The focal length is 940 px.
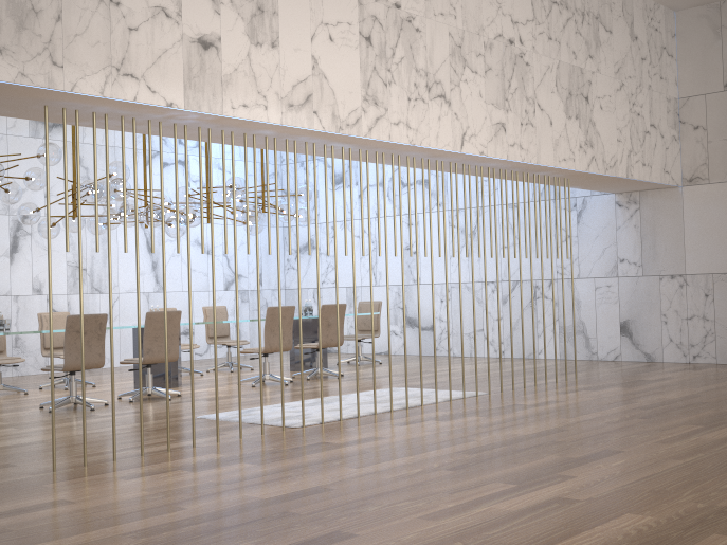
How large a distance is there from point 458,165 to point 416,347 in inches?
264

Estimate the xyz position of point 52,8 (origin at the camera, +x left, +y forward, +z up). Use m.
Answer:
(2.01, 5.94, 1.70)

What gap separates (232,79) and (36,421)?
391cm

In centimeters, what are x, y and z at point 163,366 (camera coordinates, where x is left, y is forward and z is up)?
(253, 1171, -119)

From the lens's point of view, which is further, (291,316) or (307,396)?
(291,316)

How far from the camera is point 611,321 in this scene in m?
14.3

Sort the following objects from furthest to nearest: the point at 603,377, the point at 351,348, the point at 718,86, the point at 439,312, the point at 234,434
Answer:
the point at 351,348 → the point at 439,312 → the point at 718,86 → the point at 603,377 → the point at 234,434

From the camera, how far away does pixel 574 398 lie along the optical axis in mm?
9642

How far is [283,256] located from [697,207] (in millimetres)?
8210

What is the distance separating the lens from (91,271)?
1529 cm

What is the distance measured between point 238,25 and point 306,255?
11289 millimetres

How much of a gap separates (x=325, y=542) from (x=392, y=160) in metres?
5.32

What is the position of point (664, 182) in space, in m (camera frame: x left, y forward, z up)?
(-4.10, 13.16, 1.23)

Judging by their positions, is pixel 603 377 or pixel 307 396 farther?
pixel 603 377

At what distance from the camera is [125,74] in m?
6.36

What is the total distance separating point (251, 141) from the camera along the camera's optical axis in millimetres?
8265

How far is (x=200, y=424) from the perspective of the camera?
8.26 m

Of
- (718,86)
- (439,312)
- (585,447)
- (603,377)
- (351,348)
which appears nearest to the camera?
(585,447)

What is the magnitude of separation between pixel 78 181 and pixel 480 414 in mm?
4207

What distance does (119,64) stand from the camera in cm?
632

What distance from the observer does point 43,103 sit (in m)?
6.33

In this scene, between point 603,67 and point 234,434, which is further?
point 603,67

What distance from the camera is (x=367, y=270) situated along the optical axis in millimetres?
17359
